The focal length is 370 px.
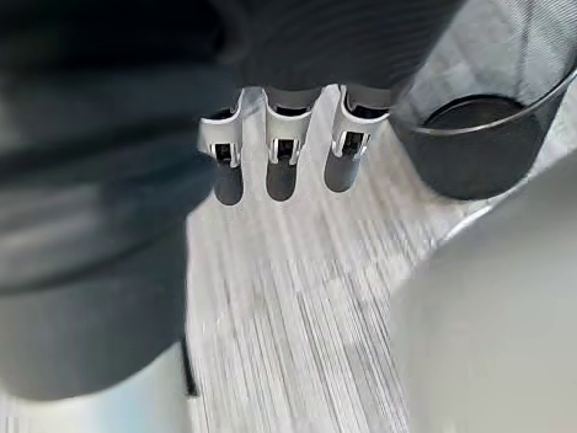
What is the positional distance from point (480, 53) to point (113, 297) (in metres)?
0.724

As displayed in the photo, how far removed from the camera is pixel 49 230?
0.171ft

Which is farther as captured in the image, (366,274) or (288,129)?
(366,274)

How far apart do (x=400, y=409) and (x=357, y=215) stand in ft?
1.016

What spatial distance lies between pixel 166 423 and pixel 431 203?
613 mm

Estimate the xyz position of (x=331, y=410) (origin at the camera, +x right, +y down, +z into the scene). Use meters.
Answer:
(0.069, 0.314, 0.612)

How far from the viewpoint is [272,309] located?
710mm

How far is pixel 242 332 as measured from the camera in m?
0.726

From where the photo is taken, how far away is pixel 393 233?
64.1 centimetres

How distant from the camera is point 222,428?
693 mm

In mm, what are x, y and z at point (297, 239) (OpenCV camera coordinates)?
(16, 44, 723)

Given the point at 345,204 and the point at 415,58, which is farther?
the point at 345,204

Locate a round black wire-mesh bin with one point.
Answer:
[500,76]

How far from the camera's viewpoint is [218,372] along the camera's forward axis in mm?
727

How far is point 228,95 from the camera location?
0.068 metres

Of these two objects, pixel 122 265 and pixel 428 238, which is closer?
pixel 122 265

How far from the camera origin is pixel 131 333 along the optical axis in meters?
0.061

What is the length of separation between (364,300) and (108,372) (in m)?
0.605
